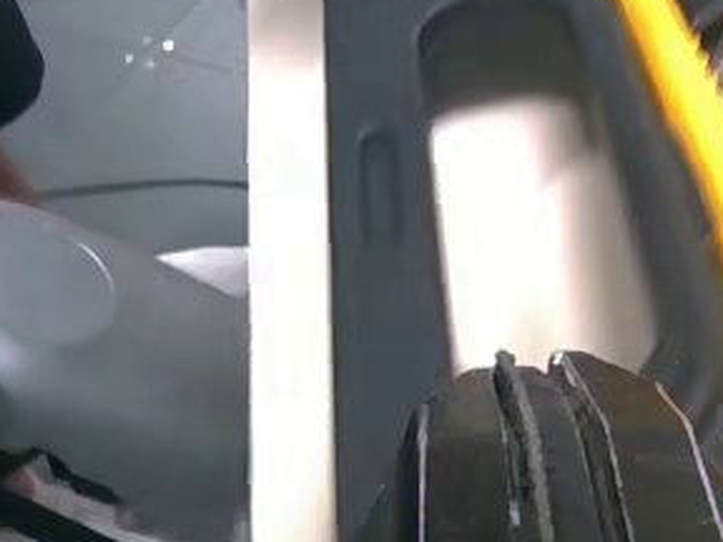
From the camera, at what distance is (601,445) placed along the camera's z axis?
0.071 meters

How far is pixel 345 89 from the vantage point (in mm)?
153

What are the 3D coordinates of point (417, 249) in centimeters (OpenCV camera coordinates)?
(0.8, -0.3, 13.3)

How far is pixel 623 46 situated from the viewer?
0.154 metres

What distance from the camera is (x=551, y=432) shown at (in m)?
0.073

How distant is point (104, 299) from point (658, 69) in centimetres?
25.4

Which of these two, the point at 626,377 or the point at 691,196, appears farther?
the point at 691,196

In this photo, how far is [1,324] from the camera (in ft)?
1.122

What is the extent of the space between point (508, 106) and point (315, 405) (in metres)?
0.063

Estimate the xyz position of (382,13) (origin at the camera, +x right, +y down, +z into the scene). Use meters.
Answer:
(0.004, -0.042, 0.164)

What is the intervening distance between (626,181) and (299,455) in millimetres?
61

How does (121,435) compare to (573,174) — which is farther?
(121,435)

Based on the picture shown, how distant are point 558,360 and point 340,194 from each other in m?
0.060

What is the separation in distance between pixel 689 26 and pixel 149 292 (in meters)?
0.258

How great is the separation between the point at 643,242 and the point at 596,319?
0.55 inches

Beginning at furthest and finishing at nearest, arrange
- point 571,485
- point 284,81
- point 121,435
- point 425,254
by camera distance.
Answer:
point 121,435 > point 284,81 > point 425,254 > point 571,485

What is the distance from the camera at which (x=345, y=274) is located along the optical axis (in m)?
0.131

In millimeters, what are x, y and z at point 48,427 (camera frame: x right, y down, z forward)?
(-109, 55, 358)

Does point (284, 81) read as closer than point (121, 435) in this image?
Yes

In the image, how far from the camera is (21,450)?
36.2 cm

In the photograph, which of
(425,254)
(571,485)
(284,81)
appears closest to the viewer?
(571,485)

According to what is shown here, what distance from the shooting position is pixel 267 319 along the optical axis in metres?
0.157

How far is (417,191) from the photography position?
0.139 metres
